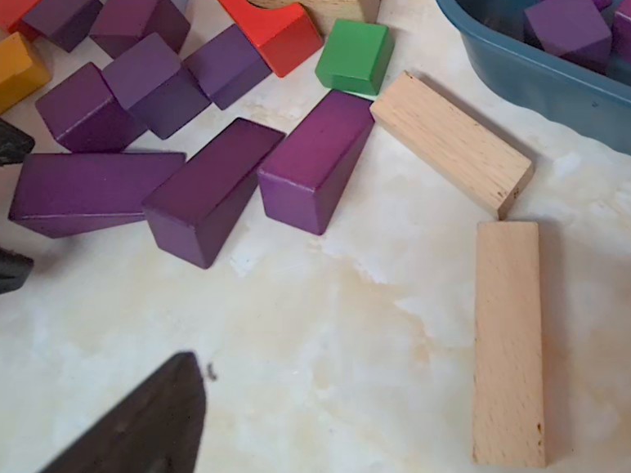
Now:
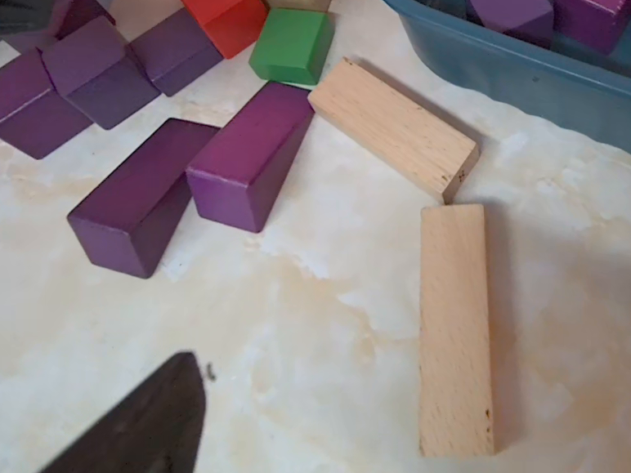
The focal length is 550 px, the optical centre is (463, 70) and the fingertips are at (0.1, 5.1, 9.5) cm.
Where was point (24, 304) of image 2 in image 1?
[105, 287]
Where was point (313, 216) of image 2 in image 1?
[372, 222]
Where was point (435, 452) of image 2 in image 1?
[487, 460]
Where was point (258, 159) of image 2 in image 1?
[323, 164]
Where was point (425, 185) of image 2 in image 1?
[481, 199]
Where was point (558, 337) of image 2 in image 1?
[608, 357]
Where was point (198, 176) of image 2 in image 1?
[266, 178]
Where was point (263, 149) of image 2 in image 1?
[328, 155]
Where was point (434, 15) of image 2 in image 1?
[499, 39]
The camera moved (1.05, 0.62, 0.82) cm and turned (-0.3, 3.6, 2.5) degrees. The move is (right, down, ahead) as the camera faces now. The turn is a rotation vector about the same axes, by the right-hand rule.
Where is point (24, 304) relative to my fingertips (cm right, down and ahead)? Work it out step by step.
In image 1: (105, 287)
Lens distortion: small
Without the rotation = (105, 287) rotated by (0.3, -3.6, -2.5) degrees = (65, 310)
Disparity in x = 65 - 24 = 41 px
Pixels from centre = 65 - 463 = -398 px
Depth = (focal length * move right - pixels from centre * move ahead) / disparity = (550 * 1.05 - (-398) * 0.82) / 41 = (577.5 - (-326.36)) / 41 = 903.86 / 41 = 22.0 cm
Right of the camera: about -17.6 cm
Down from the camera: about 8.8 cm
From the fingertips = (right, down, depth) - fingertips = (-17.6, 8.8, 22.0) - (0.1, 5.1, 9.5) = (-17.7, 3.7, 12.5) cm
Would the fingertips close on that exact spot? no
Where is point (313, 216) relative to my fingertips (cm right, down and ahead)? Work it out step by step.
In image 1: (372, 222)
Lens distortion: small
Without the rotation = (372, 222) rotated by (0.3, -3.6, -2.5) degrees = (343, 225)
Disparity in x = 343 - 313 = 30 px
Pixels from centre = 343 - 463 = -120 px
Depth = (focal length * move right - pixels from centre * move ahead) / disparity = (550 * 1.05 - (-120) * 0.82) / 30 = (577.5 - (-98.4)) / 30 = 675.9 / 30 = 22.5 cm
Right of the camera: about -6.2 cm
Down from the camera: about 5.6 cm
From the fingertips = (right, down, depth) - fingertips = (-6.2, 5.6, 22.5) - (0.1, 5.1, 9.5) = (-6.3, 0.5, 13.0) cm
Would the fingertips close on that exact spot? no
